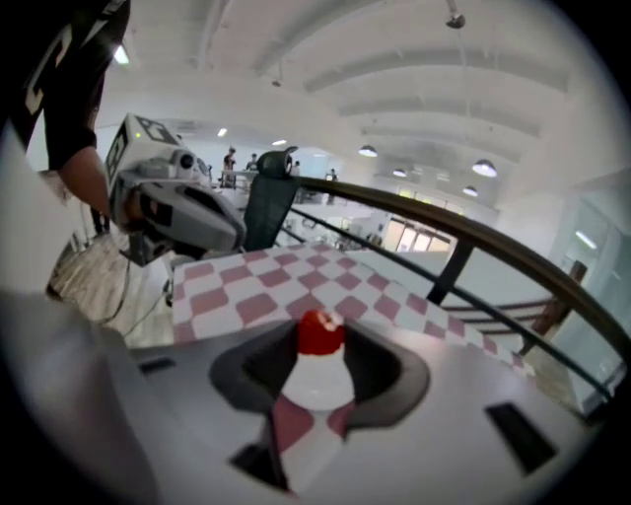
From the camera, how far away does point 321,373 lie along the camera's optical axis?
0.214 metres

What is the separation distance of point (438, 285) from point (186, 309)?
72.8cm

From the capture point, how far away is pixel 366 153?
157.59 inches

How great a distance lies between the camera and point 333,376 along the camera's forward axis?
0.211 meters

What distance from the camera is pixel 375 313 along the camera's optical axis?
34.0cm

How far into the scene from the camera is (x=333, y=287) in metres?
0.408

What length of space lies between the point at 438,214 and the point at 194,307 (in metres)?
0.708

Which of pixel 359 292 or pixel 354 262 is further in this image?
pixel 354 262

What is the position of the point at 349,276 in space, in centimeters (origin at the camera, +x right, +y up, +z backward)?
(10.3, -9.0, -46.8)

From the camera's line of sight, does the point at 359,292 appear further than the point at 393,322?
Yes

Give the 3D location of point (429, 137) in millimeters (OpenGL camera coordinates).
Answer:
(3694, 3677, -3522)

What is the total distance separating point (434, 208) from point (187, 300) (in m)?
0.731

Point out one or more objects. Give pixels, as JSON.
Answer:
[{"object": "strawberry", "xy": [319, 333]}, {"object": "plate", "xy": [313, 385]}]

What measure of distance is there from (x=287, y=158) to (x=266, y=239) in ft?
1.372

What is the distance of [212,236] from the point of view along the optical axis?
4.23 inches

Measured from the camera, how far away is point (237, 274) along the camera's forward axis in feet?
1.250

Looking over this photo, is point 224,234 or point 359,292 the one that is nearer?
point 224,234

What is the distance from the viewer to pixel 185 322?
0.218 m
